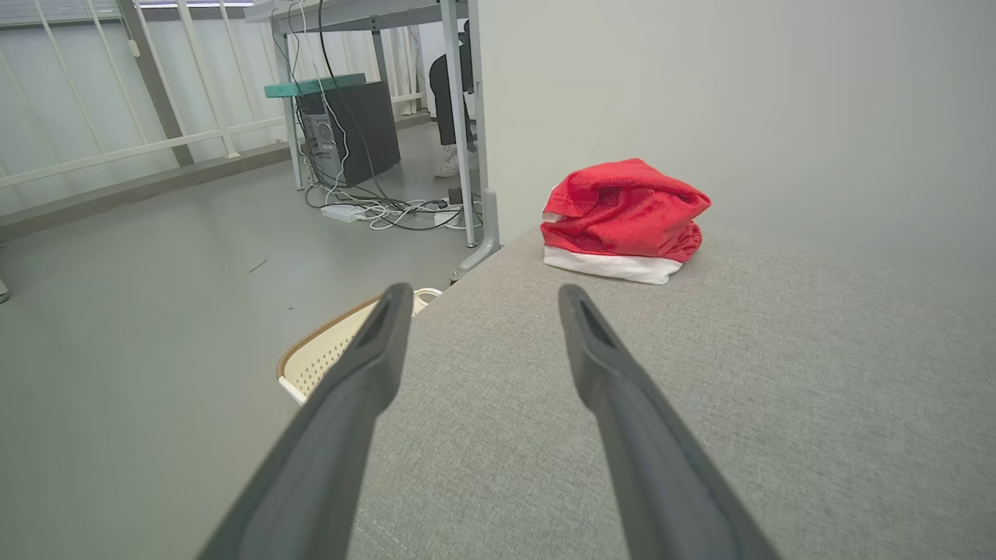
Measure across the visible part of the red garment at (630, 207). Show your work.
Actual size ≈ 13.9 cm
Edges: (548, 200), (699, 214)
Apparent size = √((699 - 548)² + (214 - 200)²) = 152 px
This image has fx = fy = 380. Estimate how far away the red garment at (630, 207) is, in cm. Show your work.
Distance from the camera = focal length × actual size / apparent size = 380 × 13.9 / 152 = 34.8 cm
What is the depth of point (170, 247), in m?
1.600
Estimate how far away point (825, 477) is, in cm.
19.4
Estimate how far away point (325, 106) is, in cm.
170.9
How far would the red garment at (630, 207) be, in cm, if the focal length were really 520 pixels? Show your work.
Distance from the camera = focal length × actual size / apparent size = 520 × 13.9 / 152 = 47.6 cm
